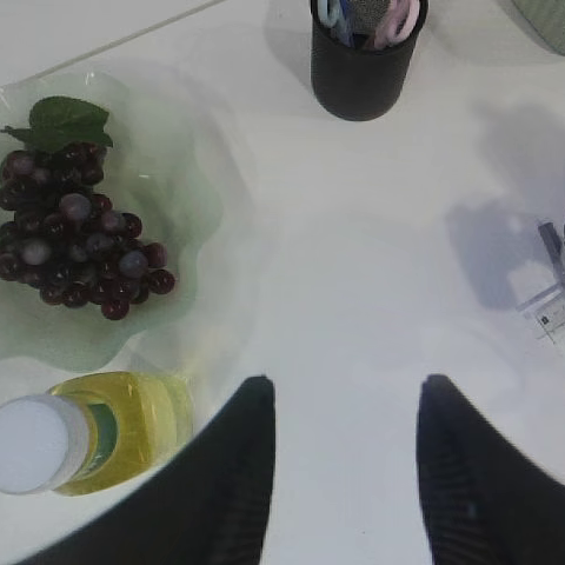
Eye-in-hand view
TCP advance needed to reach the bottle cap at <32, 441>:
0.095 meters
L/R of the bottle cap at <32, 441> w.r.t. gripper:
left
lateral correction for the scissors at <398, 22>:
right
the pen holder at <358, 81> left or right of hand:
right
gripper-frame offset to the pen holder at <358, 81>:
0.011 meters to the right; 0.043 meters up; 0.361 meters forward
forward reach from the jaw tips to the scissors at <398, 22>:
0.336 meters
